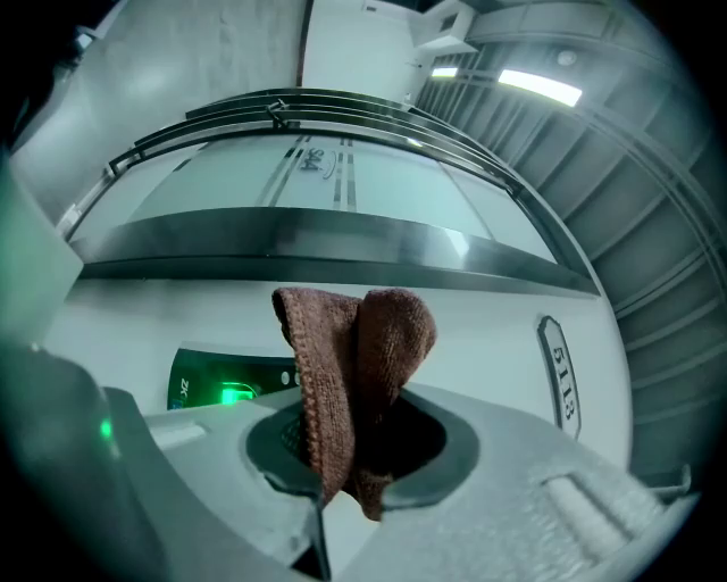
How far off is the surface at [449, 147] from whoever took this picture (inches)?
Around 25.7 inches.

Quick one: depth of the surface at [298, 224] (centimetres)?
Around 17.0 centimetres.

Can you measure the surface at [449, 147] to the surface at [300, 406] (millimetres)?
Around 1056 millimetres.

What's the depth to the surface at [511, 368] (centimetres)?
Around 17.6 centimetres.

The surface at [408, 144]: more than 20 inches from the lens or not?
Yep.

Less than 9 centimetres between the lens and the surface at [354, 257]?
Nope.

